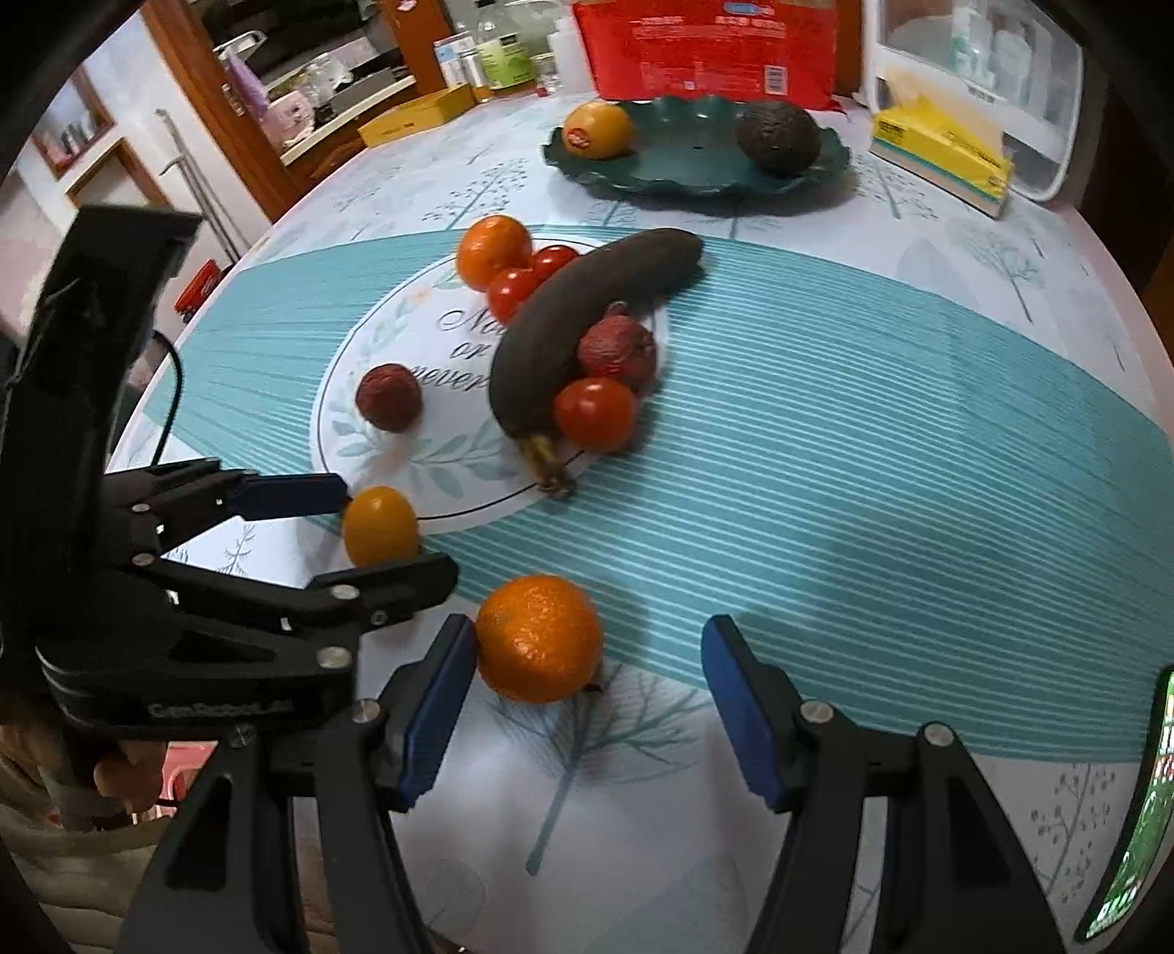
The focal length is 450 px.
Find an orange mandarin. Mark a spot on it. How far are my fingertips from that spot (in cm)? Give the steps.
Where the fingertips would meet: at (592, 628), depth ≈ 12.9 cm
Orange mandarin: at (539, 638), depth ≈ 11.4 cm
Forward = object depth − fingertip depth = 11.4 − 12.9 = -1.5 cm
Right of the fingertips ≈ -1.4 cm
Down from the fingertips ≈ -0.1 cm
Total distance = √(forward² + right² + down²) = √((-1.5)² + (-1.4)² + (-0.1)²) = 2.1 cm
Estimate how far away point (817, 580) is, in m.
0.138
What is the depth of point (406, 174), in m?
0.377
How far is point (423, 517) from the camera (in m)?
0.178
